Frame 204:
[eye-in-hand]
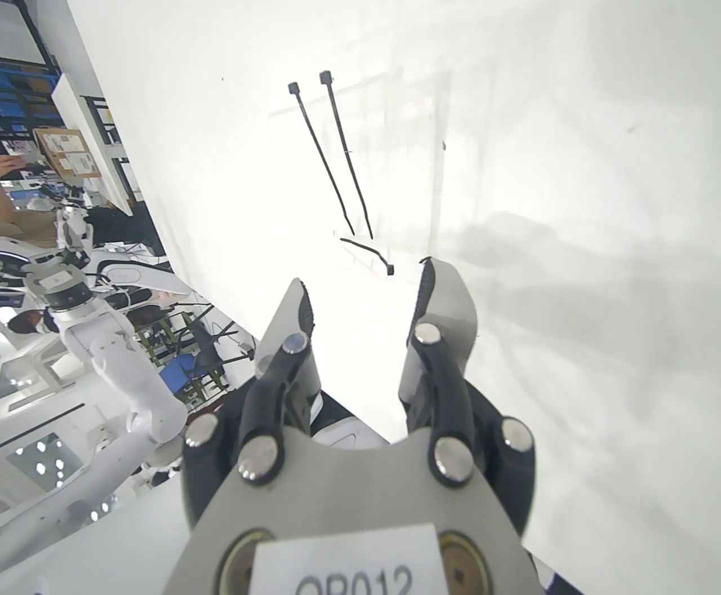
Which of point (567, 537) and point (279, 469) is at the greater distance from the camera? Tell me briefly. For point (567, 537) versus point (279, 469), the deeper object is point (567, 537).
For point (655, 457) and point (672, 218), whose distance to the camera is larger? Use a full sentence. Comparing point (672, 218) and point (655, 457), the more distant object is point (655, 457).
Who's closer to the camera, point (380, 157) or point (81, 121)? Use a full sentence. Of point (380, 157) and point (81, 121), the camera is closer to point (380, 157).
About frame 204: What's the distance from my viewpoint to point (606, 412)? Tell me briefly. Judging by eye, point (606, 412) is 124 mm from the camera.
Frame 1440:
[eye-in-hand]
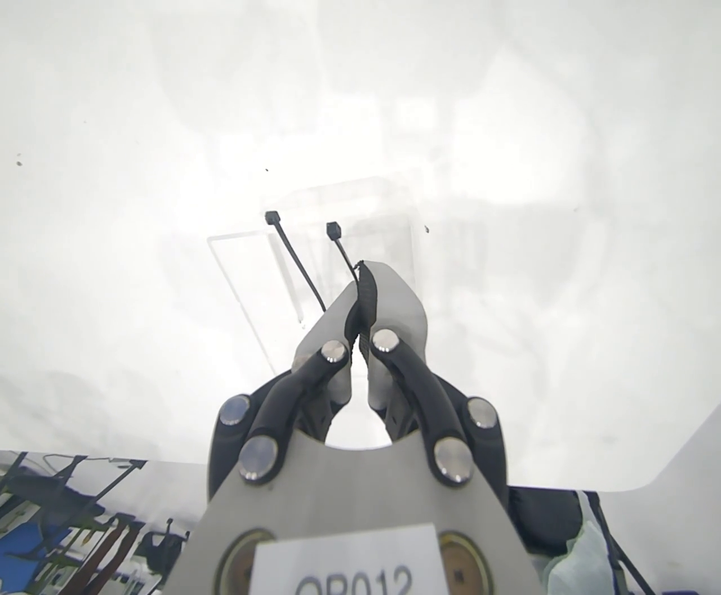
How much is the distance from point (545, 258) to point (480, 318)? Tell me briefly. The distance of point (545, 258) from point (480, 318) is about 51 mm.
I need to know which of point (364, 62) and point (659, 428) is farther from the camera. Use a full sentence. Between point (364, 62) and point (659, 428), the more distant from the lens is point (659, 428).
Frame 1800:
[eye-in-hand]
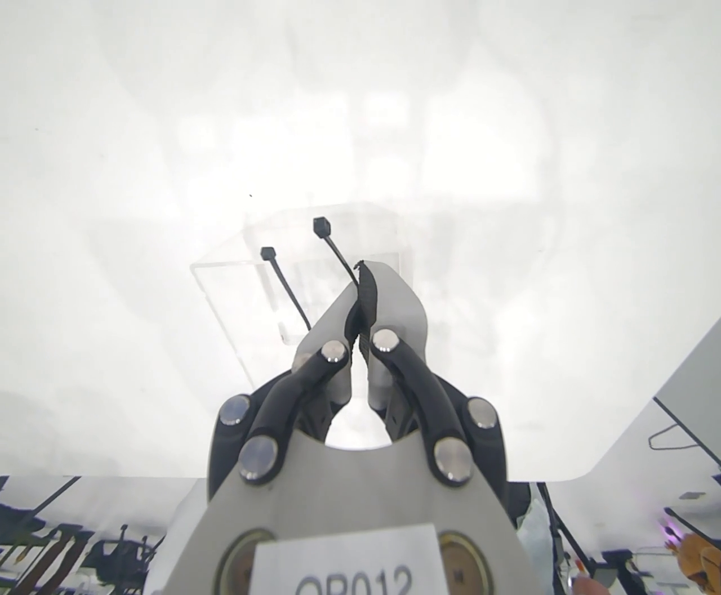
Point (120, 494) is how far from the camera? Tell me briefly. In camera coordinates, point (120, 494) has a depth of 2055 mm.
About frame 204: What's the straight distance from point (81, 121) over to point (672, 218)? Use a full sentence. Measured in 3D, the distance from point (81, 121) to point (672, 218) is 1950 mm.
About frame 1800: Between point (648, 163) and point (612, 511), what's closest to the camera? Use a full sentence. Out of point (648, 163) and point (612, 511), closest to the camera is point (648, 163).
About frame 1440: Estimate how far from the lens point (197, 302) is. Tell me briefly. The camera is separated from point (197, 302) by 188 mm.
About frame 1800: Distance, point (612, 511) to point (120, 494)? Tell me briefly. The distance of point (612, 511) from point (120, 494) is about 4050 mm.
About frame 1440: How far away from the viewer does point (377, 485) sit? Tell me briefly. Point (377, 485) is at a depth of 56 mm.
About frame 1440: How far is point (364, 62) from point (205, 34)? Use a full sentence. In the real scene, point (364, 62) and point (205, 34) are separated by 67 mm, point to point.
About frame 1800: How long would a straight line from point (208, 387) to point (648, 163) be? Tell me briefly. Going straight from point (208, 387) to point (648, 163) covers 325 mm.
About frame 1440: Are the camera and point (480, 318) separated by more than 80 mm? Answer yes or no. Yes
